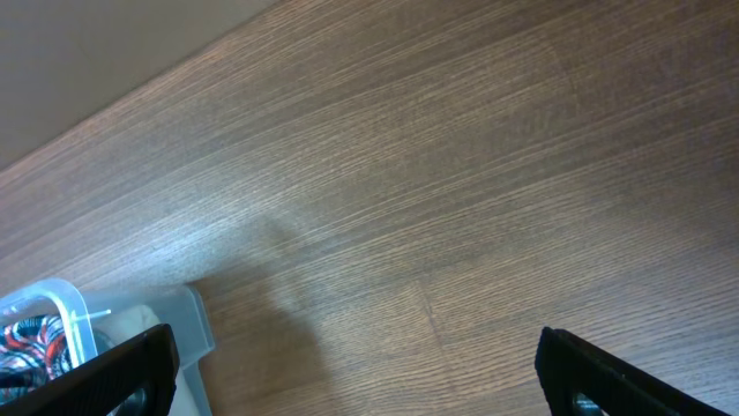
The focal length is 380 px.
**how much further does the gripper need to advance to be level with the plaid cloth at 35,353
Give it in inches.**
4.4 in

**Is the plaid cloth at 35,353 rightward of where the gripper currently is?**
nope

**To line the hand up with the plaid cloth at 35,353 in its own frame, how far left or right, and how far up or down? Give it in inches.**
left: 8.8 in, down: 4.8 in

